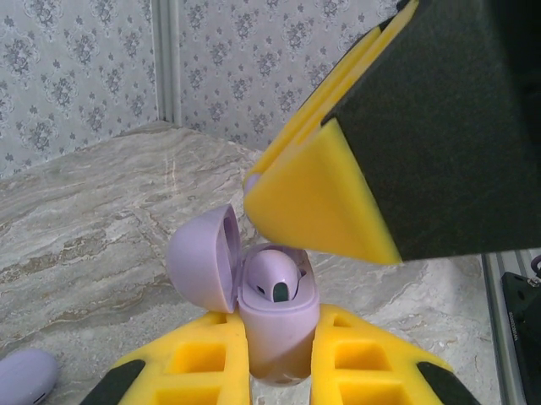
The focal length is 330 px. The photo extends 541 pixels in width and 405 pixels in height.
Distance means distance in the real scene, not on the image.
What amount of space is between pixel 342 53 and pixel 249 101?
0.226 meters

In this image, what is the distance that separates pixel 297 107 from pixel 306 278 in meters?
0.651

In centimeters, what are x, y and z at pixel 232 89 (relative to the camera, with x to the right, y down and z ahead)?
(-8.0, -25.4, 74.0)

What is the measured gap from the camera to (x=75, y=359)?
11.46 inches

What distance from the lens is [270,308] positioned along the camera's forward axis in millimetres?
72

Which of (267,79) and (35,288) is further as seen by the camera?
(267,79)

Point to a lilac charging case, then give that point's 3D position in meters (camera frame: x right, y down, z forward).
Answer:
(279,333), at (0.002, 0.028, 0.072)

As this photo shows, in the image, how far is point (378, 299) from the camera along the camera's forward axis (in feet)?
1.297

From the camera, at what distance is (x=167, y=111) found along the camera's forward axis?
82.1cm

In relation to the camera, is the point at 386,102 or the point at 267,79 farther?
the point at 267,79

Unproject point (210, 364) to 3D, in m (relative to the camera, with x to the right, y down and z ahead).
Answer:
(-0.012, 0.034, 0.069)

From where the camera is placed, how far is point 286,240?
7.2 cm

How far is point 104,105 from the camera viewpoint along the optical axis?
658 millimetres

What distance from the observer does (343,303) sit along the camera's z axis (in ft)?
1.262

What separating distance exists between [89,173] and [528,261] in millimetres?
701

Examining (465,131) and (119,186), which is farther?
(119,186)

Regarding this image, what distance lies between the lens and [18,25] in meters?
0.480

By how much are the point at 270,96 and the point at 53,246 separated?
1.622ft
